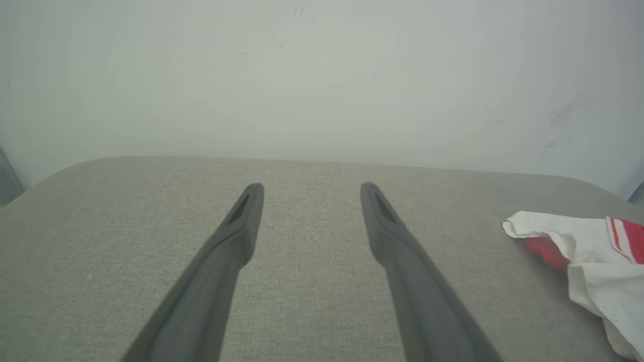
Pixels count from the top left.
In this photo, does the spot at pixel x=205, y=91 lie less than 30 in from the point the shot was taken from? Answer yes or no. yes
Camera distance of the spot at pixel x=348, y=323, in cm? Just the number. 20.2
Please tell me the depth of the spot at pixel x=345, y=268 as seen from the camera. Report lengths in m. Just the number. 0.247
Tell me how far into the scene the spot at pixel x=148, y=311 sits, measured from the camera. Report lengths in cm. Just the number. 19.5
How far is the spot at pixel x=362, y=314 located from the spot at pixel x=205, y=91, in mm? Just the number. 528
